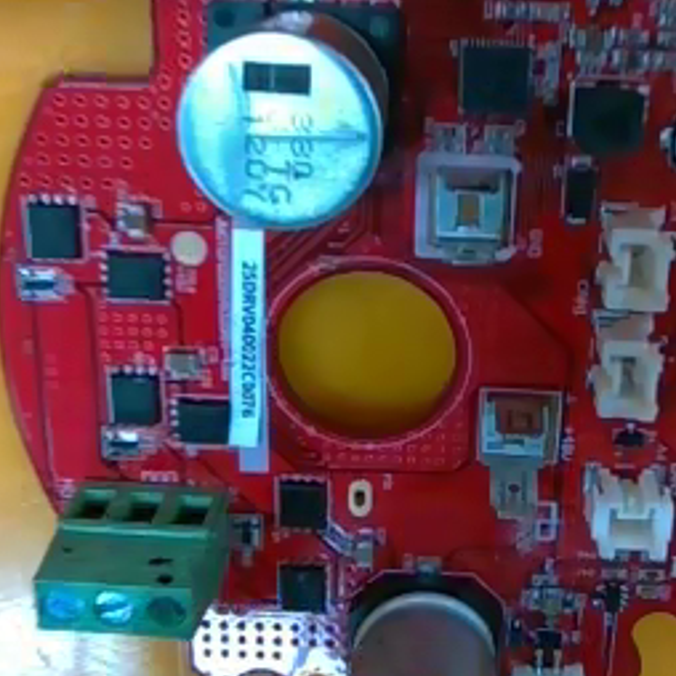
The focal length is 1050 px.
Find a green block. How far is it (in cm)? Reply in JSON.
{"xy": [129, 554], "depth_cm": 10.3}
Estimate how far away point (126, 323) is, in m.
0.106
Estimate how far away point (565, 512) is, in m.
0.115
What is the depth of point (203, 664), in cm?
12.1
